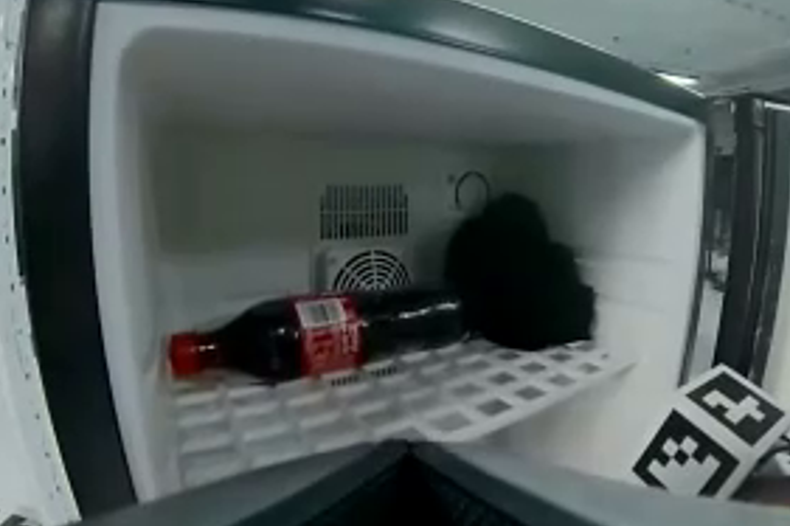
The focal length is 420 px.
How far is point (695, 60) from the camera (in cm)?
409.3
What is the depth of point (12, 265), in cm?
42.4
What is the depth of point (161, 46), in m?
0.120
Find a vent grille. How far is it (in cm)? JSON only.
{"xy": [355, 209], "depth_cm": 37.6}
